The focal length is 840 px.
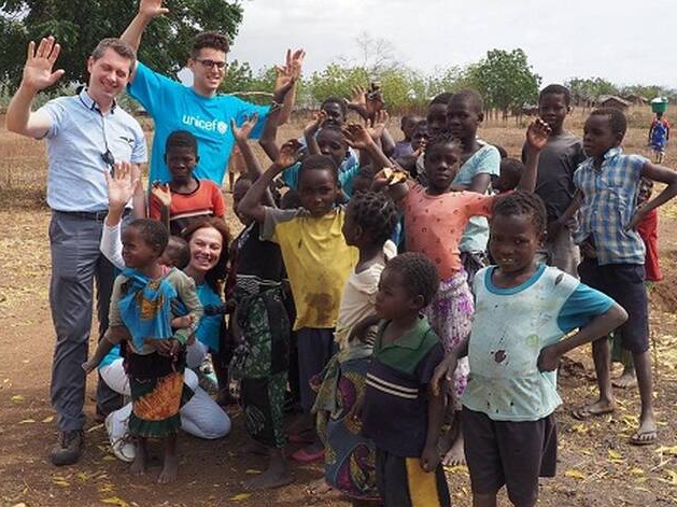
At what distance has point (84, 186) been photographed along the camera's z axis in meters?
4.16

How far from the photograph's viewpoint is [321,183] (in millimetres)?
3622

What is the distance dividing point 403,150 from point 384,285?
2502 millimetres

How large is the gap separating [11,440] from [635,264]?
364cm

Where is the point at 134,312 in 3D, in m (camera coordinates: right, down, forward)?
(-0.98, 0.28, 3.94)

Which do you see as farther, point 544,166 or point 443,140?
point 544,166

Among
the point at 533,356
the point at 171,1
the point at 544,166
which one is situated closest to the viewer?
the point at 533,356

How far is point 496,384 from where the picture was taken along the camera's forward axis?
9.46 feet

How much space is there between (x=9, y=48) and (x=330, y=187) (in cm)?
1187

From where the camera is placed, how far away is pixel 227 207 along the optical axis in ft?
47.5

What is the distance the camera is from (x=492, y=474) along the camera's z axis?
9.79 ft

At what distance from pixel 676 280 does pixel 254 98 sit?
25524mm

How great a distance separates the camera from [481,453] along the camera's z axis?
9.75 feet

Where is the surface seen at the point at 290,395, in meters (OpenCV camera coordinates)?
(-0.26, 0.75, 4.39)

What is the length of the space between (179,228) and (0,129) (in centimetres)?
5084

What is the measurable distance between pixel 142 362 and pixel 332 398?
1045 millimetres

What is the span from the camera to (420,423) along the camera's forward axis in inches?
121

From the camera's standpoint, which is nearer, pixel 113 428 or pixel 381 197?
pixel 381 197

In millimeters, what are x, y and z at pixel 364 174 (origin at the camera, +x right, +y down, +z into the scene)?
(130, -398, 4293)

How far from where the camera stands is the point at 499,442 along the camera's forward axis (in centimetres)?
294

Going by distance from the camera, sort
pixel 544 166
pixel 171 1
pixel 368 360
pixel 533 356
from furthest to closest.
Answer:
pixel 171 1 > pixel 544 166 > pixel 368 360 > pixel 533 356

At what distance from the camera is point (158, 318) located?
154 inches
